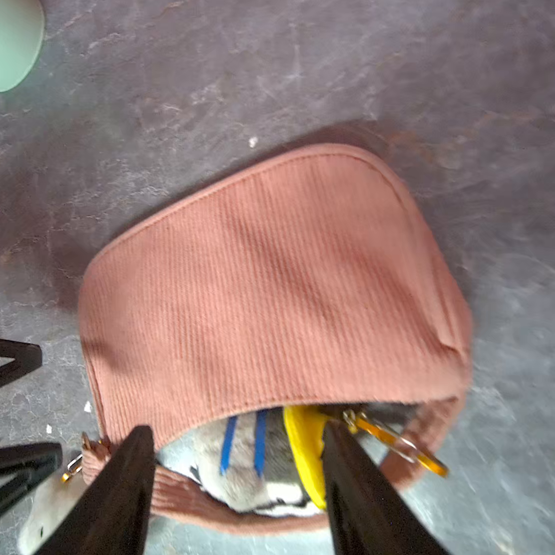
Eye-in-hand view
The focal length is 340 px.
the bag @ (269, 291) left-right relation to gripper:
Right.
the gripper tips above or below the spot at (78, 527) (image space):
Above.
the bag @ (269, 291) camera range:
20 centimeters.
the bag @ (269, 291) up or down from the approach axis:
Down.
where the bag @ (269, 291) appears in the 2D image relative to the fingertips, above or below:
Above.
